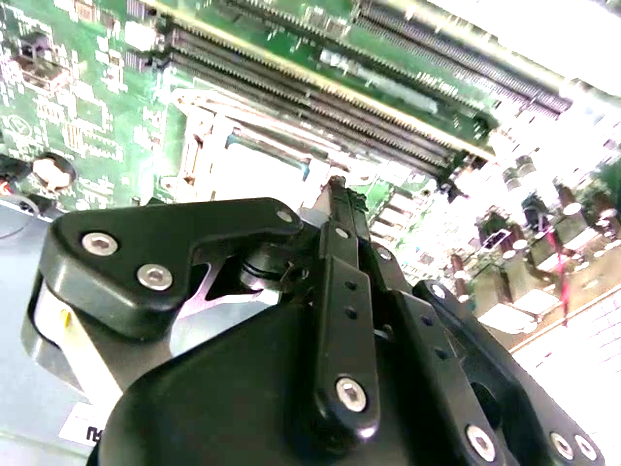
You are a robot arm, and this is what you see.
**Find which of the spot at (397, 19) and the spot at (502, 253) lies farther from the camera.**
the spot at (502, 253)

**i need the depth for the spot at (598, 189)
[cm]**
approximately 17.5 centimeters

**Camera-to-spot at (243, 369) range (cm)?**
approximately 6.6 centimeters

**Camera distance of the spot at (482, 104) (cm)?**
approximately 15.7 centimeters

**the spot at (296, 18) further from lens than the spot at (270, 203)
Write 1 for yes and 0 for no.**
1

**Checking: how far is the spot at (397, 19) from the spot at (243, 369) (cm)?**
approximately 12.6 centimeters

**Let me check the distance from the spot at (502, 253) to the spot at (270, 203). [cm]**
approximately 14.1 centimeters

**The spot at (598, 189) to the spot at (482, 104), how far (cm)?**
approximately 7.2 centimeters

